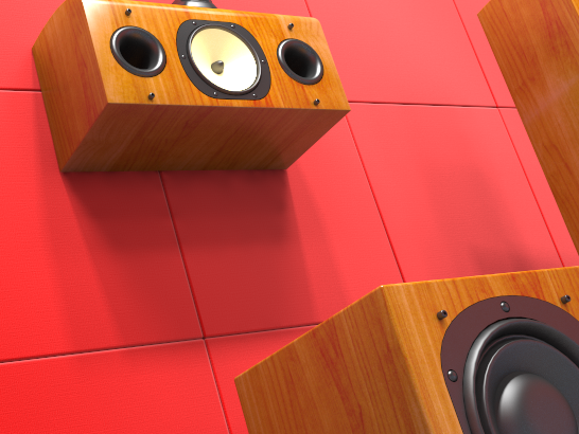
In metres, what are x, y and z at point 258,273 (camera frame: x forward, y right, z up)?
(1.77, -0.06, -0.11)

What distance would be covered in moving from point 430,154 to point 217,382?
838 millimetres

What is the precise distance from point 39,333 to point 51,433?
162mm

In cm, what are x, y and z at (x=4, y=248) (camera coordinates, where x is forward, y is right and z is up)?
(151, -47, -5)

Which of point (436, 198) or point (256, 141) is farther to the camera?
point (436, 198)

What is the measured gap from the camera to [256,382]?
4.17 feet

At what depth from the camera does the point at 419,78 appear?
7.49 ft

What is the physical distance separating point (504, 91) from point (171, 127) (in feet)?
3.72

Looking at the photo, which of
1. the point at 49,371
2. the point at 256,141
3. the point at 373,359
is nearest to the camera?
the point at 373,359

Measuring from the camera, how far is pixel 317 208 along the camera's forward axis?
192 centimetres

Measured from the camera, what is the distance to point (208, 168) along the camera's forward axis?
5.91 feet

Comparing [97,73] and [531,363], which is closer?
[531,363]

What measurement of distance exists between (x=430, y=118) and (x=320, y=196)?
0.44 meters

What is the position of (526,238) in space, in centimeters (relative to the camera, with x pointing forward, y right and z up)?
(223, 55, -5)

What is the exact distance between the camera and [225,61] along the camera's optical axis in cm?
167

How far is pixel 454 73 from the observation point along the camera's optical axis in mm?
2364

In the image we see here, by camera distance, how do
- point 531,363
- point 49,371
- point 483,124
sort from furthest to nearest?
point 483,124
point 49,371
point 531,363

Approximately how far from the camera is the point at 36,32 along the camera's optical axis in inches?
68.6

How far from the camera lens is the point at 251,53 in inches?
66.2

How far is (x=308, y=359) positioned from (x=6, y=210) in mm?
646

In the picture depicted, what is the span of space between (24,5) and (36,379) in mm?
733

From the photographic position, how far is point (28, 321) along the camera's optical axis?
1476mm

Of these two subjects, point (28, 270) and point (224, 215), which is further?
point (224, 215)
